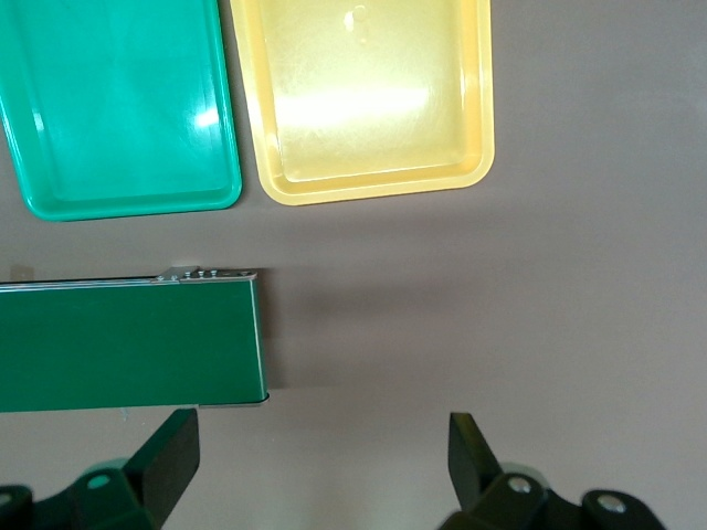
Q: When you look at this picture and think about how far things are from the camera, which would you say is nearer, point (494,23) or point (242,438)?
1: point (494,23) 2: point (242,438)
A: 1
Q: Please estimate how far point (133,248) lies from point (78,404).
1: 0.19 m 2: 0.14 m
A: 1
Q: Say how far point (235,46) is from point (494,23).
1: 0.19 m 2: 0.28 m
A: 2
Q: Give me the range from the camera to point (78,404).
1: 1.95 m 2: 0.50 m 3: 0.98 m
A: 2
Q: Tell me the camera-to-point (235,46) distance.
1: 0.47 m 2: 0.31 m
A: 1
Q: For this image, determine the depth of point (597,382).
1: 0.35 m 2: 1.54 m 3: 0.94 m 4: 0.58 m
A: 4
